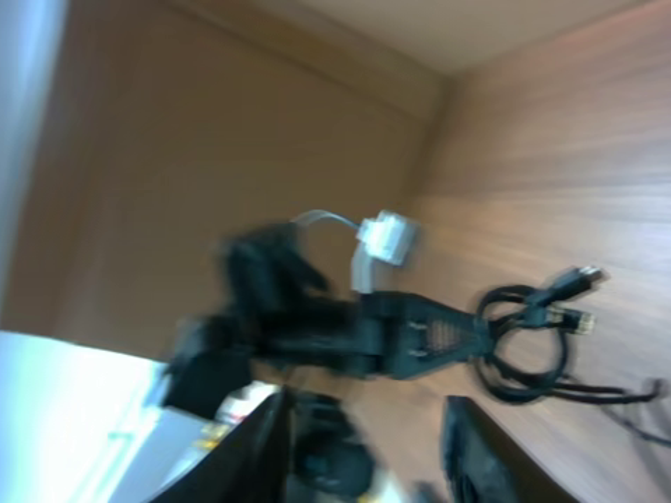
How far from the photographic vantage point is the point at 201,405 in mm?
375

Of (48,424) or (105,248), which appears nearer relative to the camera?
(105,248)

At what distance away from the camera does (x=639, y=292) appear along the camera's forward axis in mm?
451

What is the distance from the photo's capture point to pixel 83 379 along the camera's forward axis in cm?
211.9

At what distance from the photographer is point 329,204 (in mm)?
1001

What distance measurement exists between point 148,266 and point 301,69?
1.674 feet

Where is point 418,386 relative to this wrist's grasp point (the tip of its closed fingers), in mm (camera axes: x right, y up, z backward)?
(142, -205, -703)

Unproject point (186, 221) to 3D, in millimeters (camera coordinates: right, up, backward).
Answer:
(-300, 61, -947)

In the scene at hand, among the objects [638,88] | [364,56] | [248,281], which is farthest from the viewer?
[364,56]

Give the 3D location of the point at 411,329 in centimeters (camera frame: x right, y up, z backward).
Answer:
(5.9, -5.9, -34.3)

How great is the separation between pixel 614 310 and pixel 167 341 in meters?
0.84

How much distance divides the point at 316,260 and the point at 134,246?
369mm

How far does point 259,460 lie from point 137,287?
0.96m

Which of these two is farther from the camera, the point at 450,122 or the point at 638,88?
the point at 450,122

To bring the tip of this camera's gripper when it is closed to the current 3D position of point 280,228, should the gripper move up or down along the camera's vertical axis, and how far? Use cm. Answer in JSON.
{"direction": "up", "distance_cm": 5.4}

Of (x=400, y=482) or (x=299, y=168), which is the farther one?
(x=299, y=168)

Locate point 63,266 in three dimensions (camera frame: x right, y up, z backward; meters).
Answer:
(-0.523, -0.028, -0.916)

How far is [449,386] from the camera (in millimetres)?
713

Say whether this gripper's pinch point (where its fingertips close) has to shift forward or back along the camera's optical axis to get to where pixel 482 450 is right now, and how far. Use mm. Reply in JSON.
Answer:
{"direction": "back", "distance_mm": 28}

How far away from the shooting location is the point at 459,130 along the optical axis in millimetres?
903

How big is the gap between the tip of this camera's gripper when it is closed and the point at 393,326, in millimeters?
255

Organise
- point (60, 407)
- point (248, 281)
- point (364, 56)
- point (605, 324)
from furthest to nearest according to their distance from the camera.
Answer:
point (60, 407)
point (364, 56)
point (605, 324)
point (248, 281)

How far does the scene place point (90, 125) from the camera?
885 mm

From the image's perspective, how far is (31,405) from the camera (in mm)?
2141

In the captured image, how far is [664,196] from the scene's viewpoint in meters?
0.45

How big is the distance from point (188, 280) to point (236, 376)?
63.4cm

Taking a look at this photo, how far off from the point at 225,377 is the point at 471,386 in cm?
42.6
